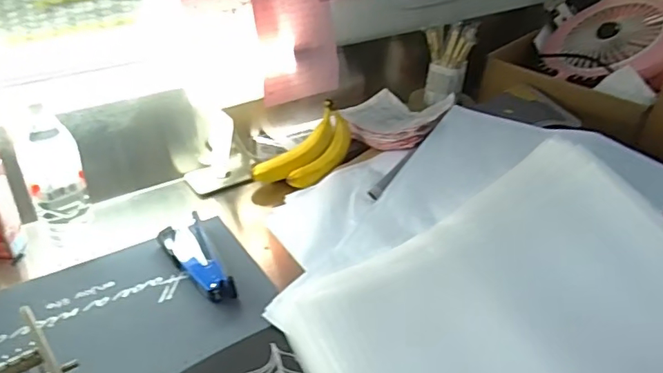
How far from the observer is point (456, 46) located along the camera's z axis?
3.267 feet

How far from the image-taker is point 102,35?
27.48 inches

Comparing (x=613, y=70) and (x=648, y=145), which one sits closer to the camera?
(x=648, y=145)

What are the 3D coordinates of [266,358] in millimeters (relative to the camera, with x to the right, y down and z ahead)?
(-72, 191, 583)

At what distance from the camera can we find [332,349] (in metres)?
0.568

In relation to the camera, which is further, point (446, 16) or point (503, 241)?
point (446, 16)

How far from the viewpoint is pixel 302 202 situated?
82.2cm

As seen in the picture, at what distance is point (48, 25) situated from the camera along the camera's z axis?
65.5 cm

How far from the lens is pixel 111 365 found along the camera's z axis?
57.6 cm

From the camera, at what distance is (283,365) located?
1.894 ft

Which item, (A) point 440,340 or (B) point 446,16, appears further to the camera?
(B) point 446,16

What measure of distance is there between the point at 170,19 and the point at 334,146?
31.8cm

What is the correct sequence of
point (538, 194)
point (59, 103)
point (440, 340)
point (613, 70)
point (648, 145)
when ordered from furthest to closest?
point (613, 70) > point (648, 145) > point (59, 103) > point (538, 194) > point (440, 340)

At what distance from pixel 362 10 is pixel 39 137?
0.564 m

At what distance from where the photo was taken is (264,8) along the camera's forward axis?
804 millimetres

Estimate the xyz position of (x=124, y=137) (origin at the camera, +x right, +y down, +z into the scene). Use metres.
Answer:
(-0.363, -0.086, 0.914)

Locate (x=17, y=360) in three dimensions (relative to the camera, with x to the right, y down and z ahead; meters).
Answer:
(-0.292, 0.162, 0.474)

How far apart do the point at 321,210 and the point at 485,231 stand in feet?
0.819

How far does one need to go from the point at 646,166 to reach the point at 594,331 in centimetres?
27.8

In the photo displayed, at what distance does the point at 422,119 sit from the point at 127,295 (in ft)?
1.696

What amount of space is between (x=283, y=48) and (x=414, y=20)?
0.315 metres

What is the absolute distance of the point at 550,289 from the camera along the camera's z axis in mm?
600

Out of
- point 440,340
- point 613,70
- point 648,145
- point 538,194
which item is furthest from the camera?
point 613,70
